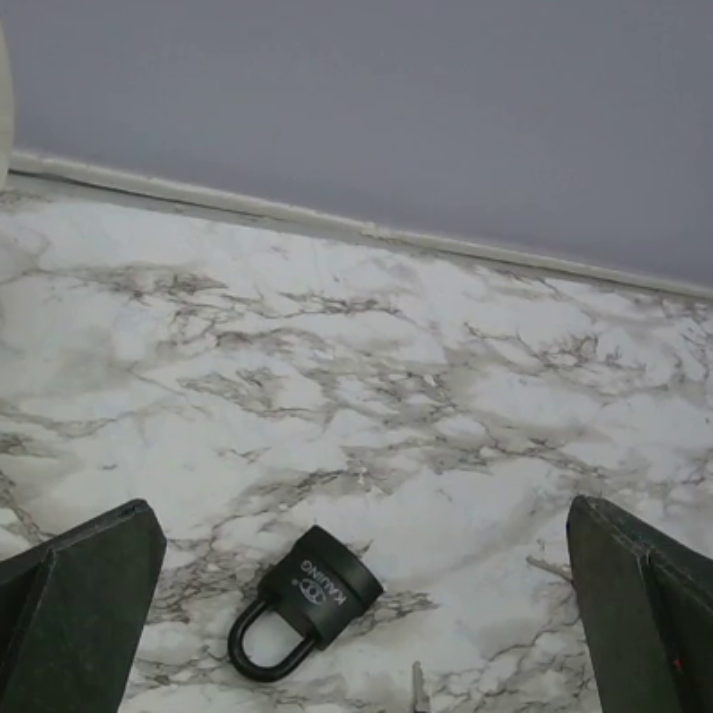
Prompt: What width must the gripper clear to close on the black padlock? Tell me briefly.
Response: 5.0 centimetres wide.

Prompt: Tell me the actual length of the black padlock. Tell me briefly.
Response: Maybe 8.8 centimetres.

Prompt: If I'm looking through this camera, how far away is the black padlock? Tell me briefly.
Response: The camera is 39.1 centimetres from the black padlock.

